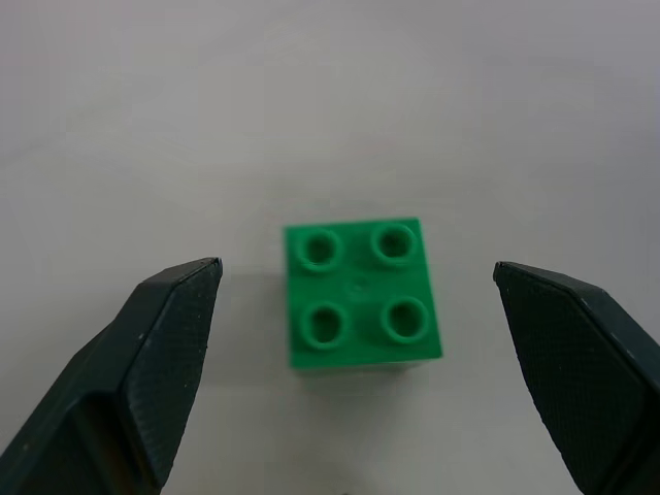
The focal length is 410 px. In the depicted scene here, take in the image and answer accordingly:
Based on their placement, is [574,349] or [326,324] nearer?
[574,349]

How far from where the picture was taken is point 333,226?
10.6 centimetres

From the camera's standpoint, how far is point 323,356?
0.094 m

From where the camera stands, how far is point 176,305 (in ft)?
0.238

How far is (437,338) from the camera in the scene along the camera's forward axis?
9.5cm

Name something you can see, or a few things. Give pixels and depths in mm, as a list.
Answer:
- green cube (361,294): 99 mm

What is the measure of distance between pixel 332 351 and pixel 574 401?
0.049 metres

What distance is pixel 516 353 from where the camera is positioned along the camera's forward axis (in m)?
0.100

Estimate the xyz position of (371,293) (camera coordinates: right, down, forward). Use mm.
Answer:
(10, 11, 99)

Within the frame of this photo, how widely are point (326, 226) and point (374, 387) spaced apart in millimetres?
46

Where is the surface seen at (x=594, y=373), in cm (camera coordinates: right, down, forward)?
(4.3, 2.0, 6.5)

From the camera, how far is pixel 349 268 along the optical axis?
0.102 meters

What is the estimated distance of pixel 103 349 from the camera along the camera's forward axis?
61mm

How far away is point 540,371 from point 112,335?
0.257 feet

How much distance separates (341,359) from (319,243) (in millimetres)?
30

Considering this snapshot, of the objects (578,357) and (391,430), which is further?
(391,430)

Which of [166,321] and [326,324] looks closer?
[166,321]

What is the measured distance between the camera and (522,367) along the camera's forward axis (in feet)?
0.289
